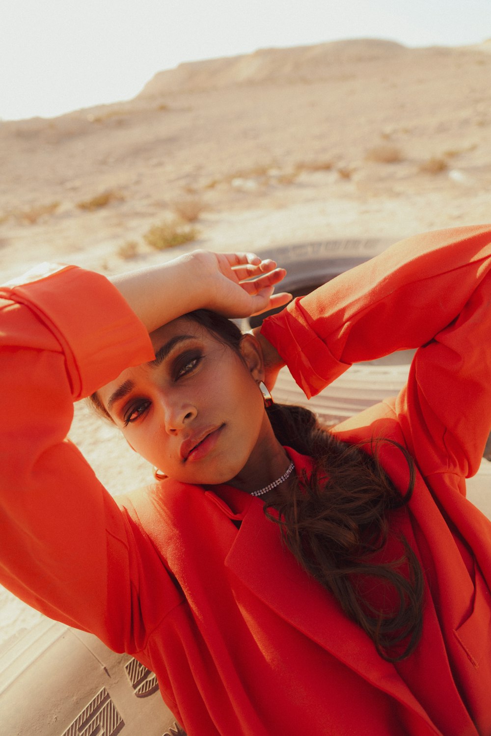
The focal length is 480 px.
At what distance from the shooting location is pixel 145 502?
3.55 feet

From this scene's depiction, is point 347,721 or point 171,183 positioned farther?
point 171,183

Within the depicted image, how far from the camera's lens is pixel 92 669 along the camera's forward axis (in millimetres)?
1151

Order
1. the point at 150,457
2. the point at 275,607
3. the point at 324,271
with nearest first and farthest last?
the point at 275,607 < the point at 150,457 < the point at 324,271

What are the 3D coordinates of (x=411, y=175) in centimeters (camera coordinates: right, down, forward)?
(239, -278, 691)

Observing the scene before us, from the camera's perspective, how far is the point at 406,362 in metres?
2.70

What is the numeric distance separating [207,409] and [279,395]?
2.96ft

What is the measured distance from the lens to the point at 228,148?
480 inches

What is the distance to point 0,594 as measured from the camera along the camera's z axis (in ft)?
6.37

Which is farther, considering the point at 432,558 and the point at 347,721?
the point at 432,558

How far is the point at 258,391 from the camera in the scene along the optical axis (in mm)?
1136

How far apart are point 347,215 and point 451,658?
5233 mm

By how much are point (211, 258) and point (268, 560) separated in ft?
2.20

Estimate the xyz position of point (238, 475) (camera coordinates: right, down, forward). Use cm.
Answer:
(-2, 27, 119)

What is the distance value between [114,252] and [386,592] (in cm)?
526

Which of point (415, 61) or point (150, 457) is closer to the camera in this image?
point (150, 457)

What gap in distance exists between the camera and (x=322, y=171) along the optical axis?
837cm

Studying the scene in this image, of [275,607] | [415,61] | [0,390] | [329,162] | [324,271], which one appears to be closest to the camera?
[0,390]

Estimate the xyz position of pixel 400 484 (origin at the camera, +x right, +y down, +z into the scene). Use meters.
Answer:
(0.34, 0.26, 1.05)

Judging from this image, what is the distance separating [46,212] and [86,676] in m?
8.56

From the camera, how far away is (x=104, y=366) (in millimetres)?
825

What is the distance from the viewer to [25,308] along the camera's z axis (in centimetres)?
76

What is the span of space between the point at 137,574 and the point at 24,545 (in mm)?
253
